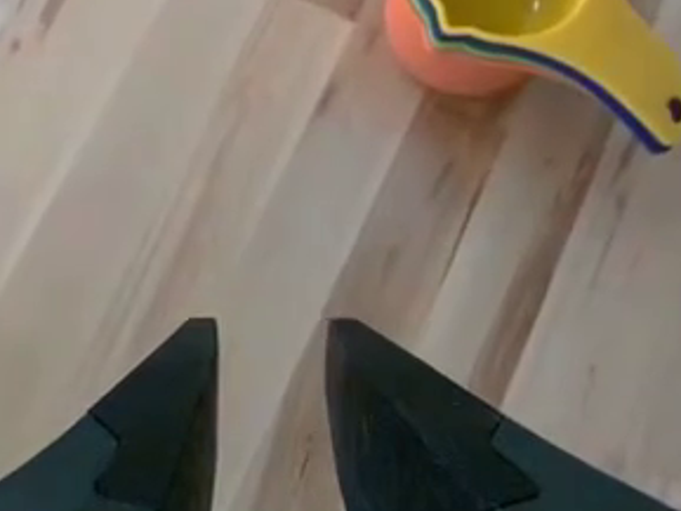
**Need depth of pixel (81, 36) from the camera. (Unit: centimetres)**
approximately 35.8 cm

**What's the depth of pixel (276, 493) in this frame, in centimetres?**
approximately 33.4 cm

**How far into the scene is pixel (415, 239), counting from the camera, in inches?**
approximately 14.4 in

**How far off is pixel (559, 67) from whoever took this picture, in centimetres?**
approximately 32.3 cm

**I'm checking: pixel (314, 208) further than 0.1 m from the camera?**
yep

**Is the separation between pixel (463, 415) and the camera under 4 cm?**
nope

